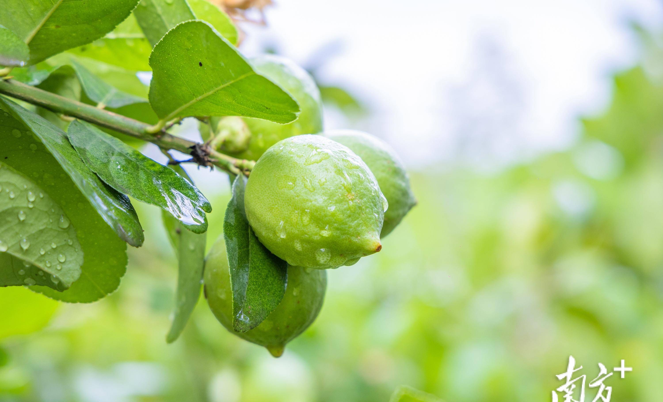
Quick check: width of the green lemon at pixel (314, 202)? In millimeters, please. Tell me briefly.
Around 51 millimetres, I'd say.
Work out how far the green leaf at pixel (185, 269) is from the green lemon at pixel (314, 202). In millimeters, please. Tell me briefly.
Just about 98 millimetres.
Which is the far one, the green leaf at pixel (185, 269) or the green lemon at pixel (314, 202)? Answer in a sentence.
The green leaf is more distant.
